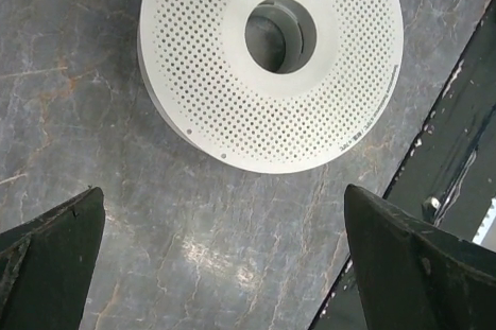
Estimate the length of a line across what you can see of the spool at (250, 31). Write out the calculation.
True span ≈ 19.7 cm
Endpoints: (139, 31), (402, 31)
Span in pixels = 402 − 139 = 263 px
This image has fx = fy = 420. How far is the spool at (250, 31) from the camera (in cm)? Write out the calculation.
Distance = focal length × true span ÷ span in pixels = 420 × 19.7 ÷ 263 = 31.5 cm
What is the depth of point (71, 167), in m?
0.33
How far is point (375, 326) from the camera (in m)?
0.12
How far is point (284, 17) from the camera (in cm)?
33.7
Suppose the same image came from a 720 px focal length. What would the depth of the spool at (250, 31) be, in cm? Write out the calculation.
Distance = focal length × true span ÷ span in pixels = 720 × 19.7 ÷ 263 = 53.9 cm
